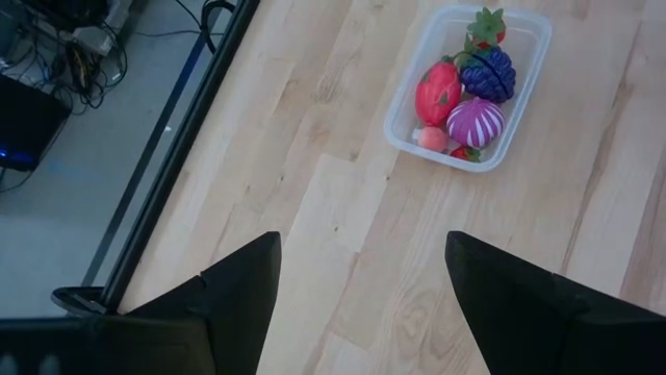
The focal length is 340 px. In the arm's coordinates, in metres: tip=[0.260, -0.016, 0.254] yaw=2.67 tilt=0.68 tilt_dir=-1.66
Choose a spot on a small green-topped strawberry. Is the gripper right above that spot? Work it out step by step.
Small green-topped strawberry: at (484, 25)
Where the gripper would land: (419, 274)
Offset right in the image: about 0.084 m
Offset up in the image: about 0.235 m
Image right, in the arm's axes = (cos(yaw), sin(yaw)) = (cos(2.67), sin(2.67)) = (-0.891, 0.454)
Image up, in the arm's axes = (-sin(yaw), cos(yaw)) = (-0.454, -0.891)
Move = offset right * image right + offset up * image up = 0.084 * (-0.891, 0.454) + 0.235 * (-0.454, -0.891) = (-0.182, -0.171) m
New position = tip + move = (0.260, -0.016) + (-0.182, -0.171) = (0.078, -0.187) m
Length of the move = sqrt((-0.182)^2 + (-0.171)^2) = 0.250 m
Lined up (within 0.02 m)? 0.250 >= 0.02, so no
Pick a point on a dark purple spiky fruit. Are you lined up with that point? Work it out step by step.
Dark purple spiky fruit: at (488, 75)
Where the gripper would land: (419, 274)
Offset right in the image: about 0.083 m
Offset up in the image: about 0.186 m
Image right, in the arm's axes = (cos(yaw), sin(yaw)) = (cos(2.67), sin(2.67)) = (-0.891, 0.454)
Image up, in the arm's axes = (-sin(yaw), cos(yaw)) = (-0.454, -0.891)
Move = offset right * image right + offset up * image up = 0.083 * (-0.891, 0.454) + 0.186 * (-0.454, -0.891) = (-0.158, -0.128) m
New position = tip + move = (0.260, -0.016) + (-0.158, -0.128) = (0.102, -0.144) m
Length of the move = sqrt((-0.158)^2 + (-0.128)^2) = 0.203 m
Lined up (within 0.02 m)? 0.203 >= 0.02, so no
